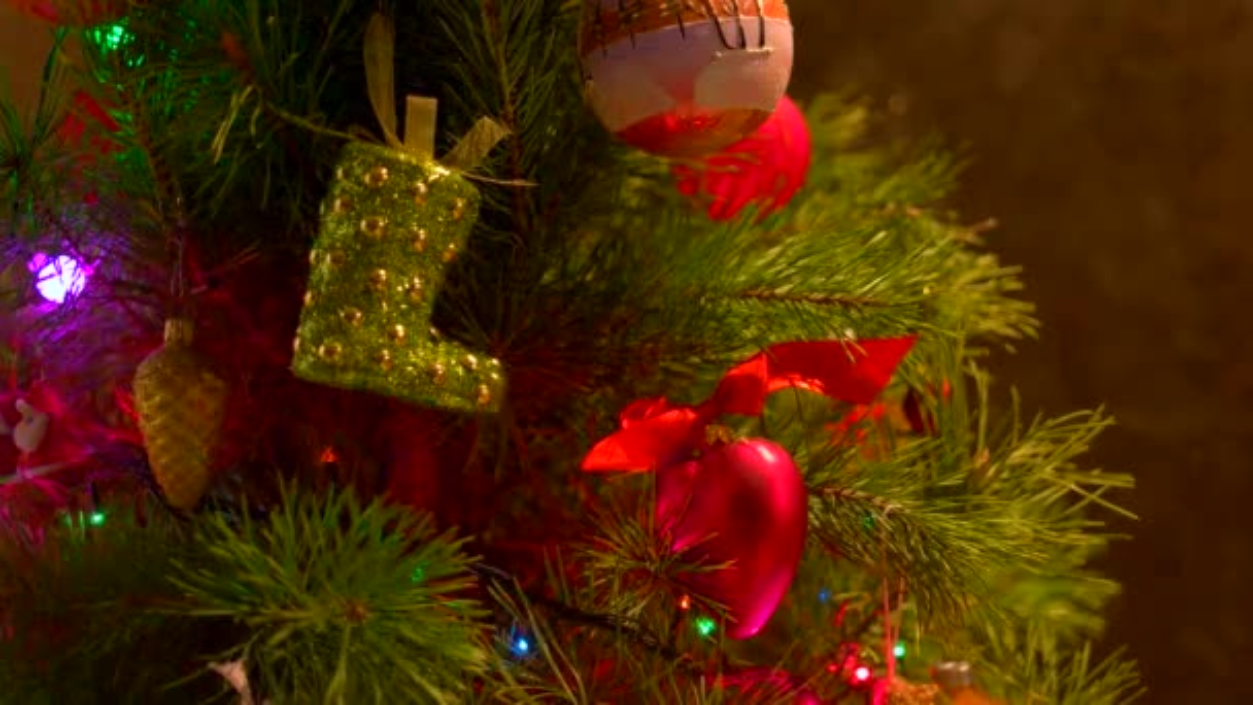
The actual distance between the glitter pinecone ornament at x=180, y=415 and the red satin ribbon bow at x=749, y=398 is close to 195 millimeters.
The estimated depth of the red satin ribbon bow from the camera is 646 millimeters.
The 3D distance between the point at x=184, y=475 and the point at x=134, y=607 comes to 46 millimeters.
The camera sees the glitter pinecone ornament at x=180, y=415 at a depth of 602 millimeters.
